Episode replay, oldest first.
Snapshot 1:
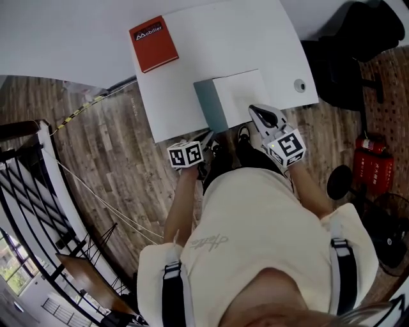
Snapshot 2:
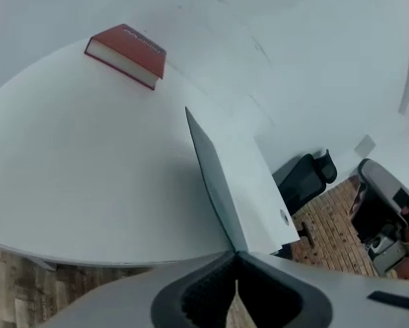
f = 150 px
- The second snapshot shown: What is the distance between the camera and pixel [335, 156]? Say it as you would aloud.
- one thousand ninety-three millimetres
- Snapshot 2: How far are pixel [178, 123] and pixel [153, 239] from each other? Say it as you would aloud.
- two hundred thirty-six millimetres
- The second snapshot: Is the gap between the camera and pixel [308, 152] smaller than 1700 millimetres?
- yes
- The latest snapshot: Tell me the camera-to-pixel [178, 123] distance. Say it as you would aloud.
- three hundred fourteen millimetres
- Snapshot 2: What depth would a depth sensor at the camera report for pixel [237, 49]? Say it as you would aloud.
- four hundred seventy-four millimetres
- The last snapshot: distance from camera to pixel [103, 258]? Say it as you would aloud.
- one hundred three millimetres
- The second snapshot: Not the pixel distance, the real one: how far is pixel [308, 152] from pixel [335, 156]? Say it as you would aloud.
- four hundred thirty-eight millimetres
